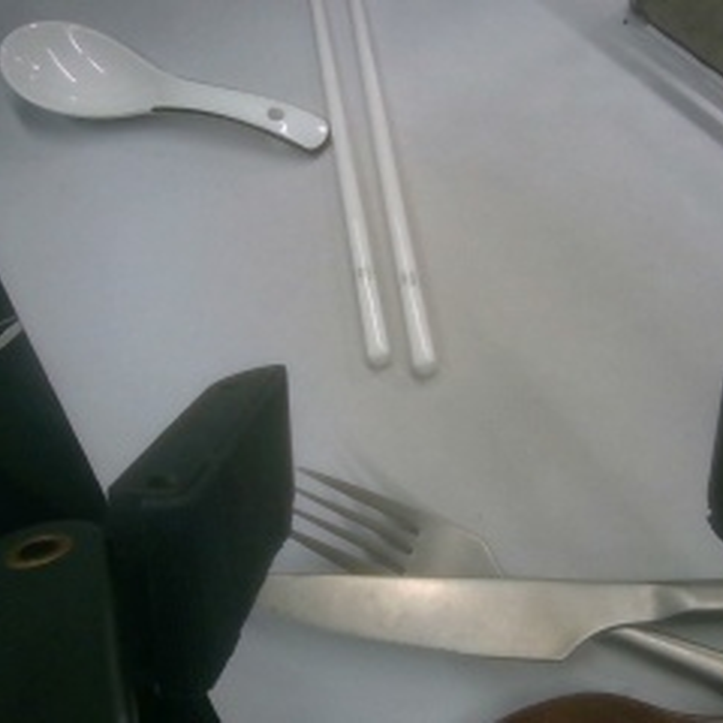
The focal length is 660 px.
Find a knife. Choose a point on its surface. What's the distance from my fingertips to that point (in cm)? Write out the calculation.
Where the fingertips would meet: at (493, 400), depth ≈ 11.2 cm
Knife: at (453, 616), depth ≈ 17.1 cm
Forward = object depth - fingertip depth = 17.1 - 11.2 = 5.9 cm
Right of the fingertips ≈ -0.6 cm
Down from the fingertips ≈ 6.0 cm
Distance = √(forward² + right² + down²) = √(5.9² + (-0.6)² + 6.0²) = 8.4 cm
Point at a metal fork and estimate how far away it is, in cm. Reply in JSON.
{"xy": [369, 528], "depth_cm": 18.5}
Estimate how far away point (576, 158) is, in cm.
24.2
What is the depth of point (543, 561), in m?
0.18
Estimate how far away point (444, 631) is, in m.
0.17
